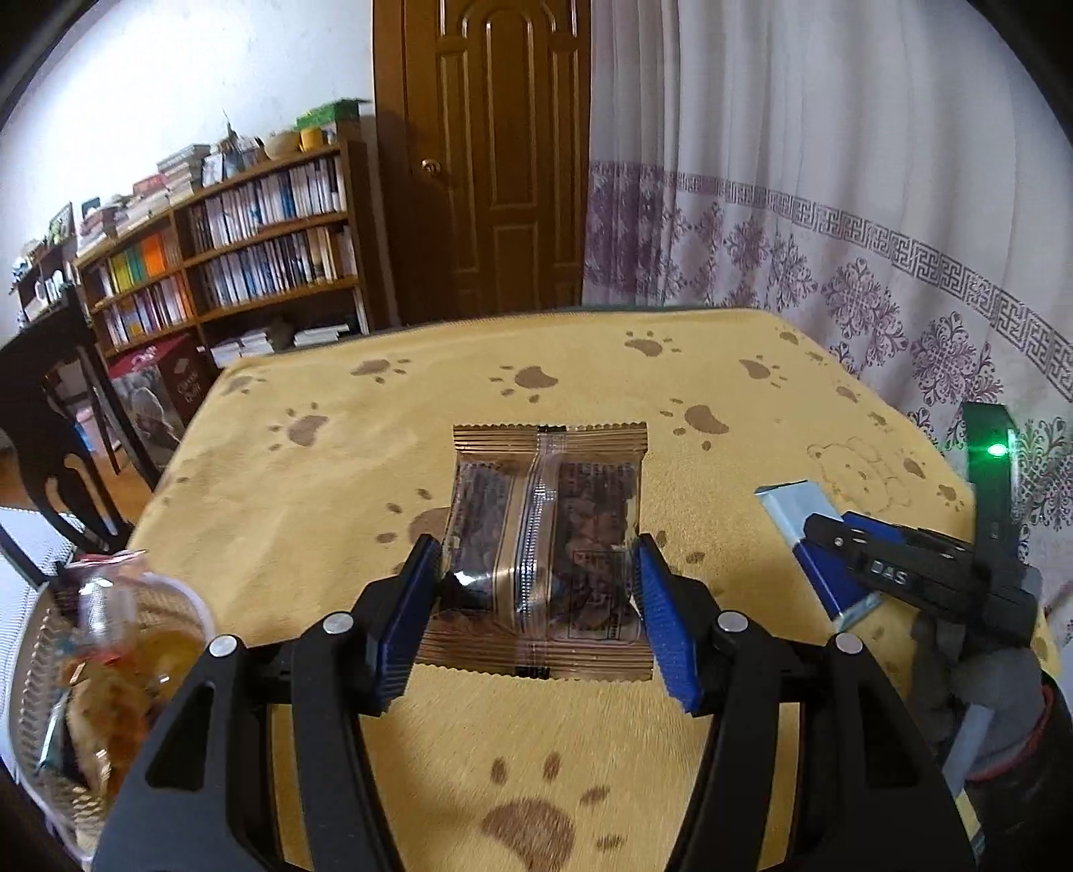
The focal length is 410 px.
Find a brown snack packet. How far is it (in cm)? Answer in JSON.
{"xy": [547, 537], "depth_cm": 10.8}
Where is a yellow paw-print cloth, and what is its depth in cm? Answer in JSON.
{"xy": [322, 510], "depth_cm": 26.6}
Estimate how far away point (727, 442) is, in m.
0.326
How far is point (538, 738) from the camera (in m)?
0.161
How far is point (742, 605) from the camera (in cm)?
21.2
